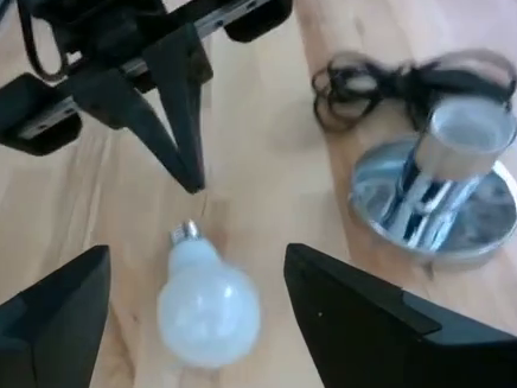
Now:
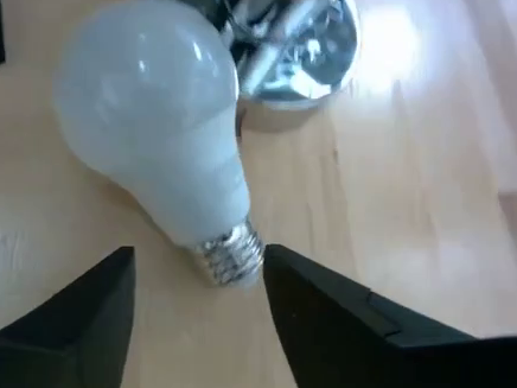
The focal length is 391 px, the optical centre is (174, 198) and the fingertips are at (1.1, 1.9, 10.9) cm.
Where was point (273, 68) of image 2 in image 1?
[448, 229]
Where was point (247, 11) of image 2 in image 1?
[419, 198]
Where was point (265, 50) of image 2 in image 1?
[438, 218]
